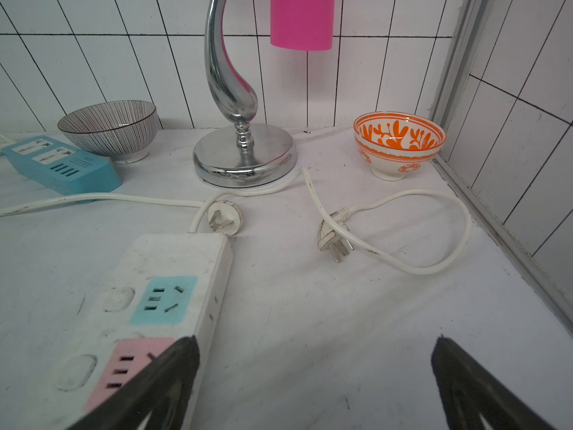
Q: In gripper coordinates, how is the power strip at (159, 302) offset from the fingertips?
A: left by 111 millimeters, down by 39 millimeters, forward by 63 millimeters
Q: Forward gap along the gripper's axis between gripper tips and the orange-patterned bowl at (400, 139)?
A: approx. 287 millimeters
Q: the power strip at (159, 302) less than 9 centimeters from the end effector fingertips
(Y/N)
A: N
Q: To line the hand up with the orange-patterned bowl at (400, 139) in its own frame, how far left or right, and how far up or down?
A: right by 117 millimeters, up by 25 millimeters
